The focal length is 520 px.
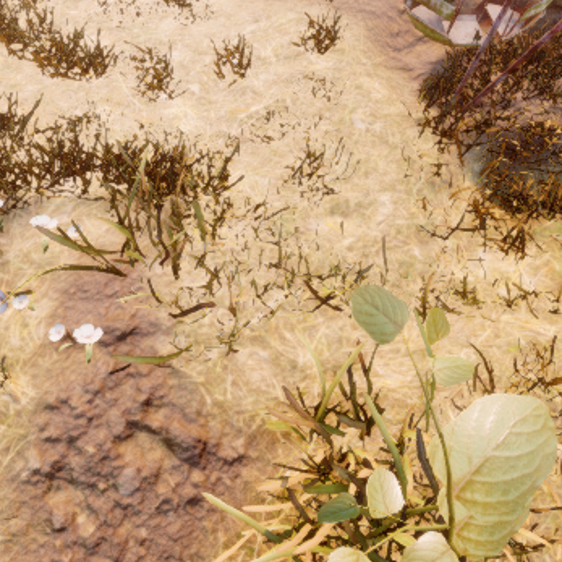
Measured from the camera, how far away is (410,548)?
306cm

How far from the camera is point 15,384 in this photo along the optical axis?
16.6 ft

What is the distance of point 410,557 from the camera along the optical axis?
3022 millimetres

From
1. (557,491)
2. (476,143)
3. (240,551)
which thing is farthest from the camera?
(476,143)

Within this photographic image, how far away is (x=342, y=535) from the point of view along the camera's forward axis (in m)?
4.27

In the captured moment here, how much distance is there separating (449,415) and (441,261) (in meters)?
2.09

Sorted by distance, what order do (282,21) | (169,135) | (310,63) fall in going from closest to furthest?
(169,135) < (310,63) < (282,21)

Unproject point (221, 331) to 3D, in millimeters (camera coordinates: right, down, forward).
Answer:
(-580, 477, 5228)

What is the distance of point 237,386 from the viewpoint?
199 inches

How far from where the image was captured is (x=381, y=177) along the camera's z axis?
21.2ft

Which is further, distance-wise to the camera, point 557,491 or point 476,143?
point 476,143

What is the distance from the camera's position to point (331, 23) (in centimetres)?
809

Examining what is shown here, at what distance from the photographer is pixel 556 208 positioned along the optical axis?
19.4ft

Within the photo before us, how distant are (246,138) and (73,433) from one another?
167 inches

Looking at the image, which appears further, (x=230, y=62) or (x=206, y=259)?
(x=230, y=62)

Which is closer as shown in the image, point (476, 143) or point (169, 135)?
point (476, 143)

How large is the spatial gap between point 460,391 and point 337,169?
3332 millimetres

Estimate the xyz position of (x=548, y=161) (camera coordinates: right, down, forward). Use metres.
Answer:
(3.62, -1.64, 6.73)

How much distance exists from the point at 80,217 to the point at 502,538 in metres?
5.23

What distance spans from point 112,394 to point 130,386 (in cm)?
17

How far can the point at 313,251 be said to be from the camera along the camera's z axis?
6051 millimetres

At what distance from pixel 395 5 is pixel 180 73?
3.74 m

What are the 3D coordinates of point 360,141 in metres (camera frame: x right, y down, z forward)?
(1.07, -1.88, 6.77)
